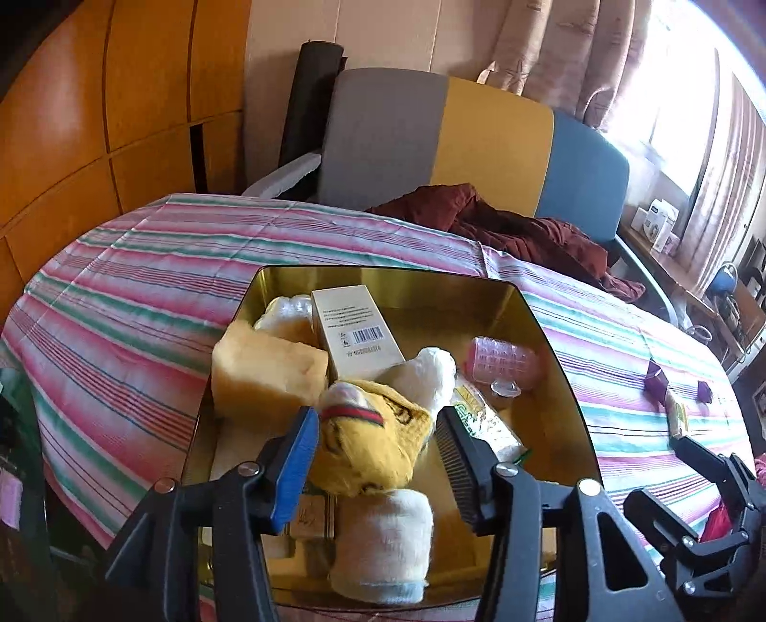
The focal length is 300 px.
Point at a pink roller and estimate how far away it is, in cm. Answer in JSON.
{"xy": [503, 359], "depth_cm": 24.5}
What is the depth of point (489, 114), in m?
0.70
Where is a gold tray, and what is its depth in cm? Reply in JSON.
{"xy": [565, 383], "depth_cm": 20.7}
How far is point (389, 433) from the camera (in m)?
0.15
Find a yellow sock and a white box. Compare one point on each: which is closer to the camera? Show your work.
Yellow sock: at (368, 445), depth: about 13.3 cm
White box: at (356, 335), depth: about 22.0 cm
Comparison: 13.3 < 22.0
Answer: yellow sock
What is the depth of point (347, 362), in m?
0.20
